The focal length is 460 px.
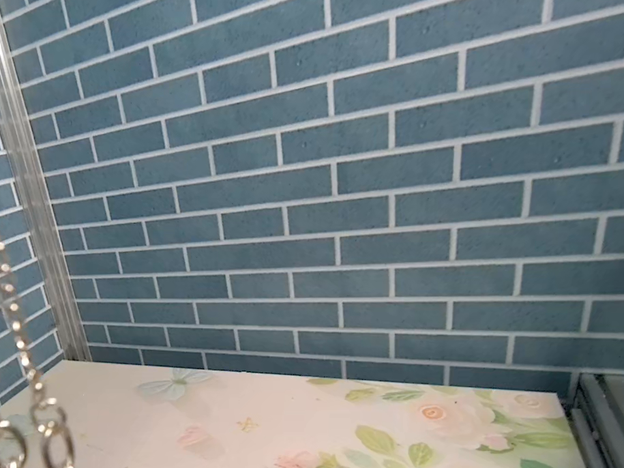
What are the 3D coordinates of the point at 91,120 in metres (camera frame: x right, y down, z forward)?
(-0.319, -0.157, 0.646)

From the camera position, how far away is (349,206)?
0.60 meters

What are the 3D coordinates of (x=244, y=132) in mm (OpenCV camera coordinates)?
(-90, -116, 605)

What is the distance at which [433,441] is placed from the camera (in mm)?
490

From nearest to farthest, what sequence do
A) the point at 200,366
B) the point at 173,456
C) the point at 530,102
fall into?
the point at 173,456 → the point at 530,102 → the point at 200,366

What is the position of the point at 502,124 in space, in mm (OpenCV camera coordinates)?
(175, -93, 554)

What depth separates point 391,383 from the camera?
598 millimetres

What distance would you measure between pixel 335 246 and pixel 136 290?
0.32 metres

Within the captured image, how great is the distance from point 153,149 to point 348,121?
26.0 cm

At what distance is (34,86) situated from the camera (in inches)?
25.60

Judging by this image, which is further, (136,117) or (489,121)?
(136,117)

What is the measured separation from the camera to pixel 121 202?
26.20 inches

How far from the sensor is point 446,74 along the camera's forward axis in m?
0.55

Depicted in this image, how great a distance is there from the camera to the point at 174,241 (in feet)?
2.17

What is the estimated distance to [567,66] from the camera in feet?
1.76

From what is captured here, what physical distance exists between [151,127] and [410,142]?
0.33m

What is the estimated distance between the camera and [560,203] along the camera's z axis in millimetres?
561

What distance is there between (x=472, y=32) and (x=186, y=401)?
48.1cm

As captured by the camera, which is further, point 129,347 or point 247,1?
point 129,347

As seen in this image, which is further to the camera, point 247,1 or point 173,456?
point 247,1

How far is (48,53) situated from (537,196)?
0.64m

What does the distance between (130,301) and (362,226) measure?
1.233ft

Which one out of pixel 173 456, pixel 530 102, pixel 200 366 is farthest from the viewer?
pixel 200 366
